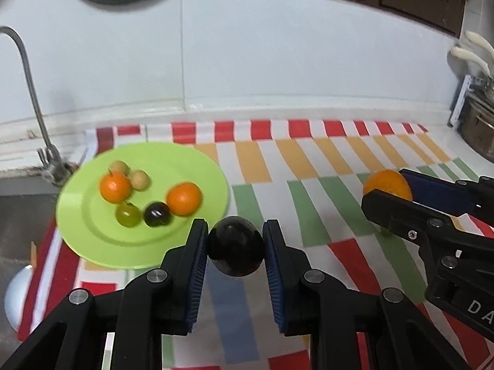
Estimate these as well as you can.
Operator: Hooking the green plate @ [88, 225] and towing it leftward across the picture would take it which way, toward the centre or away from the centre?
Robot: Away from the centre
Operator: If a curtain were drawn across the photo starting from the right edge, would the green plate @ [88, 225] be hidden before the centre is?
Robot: No
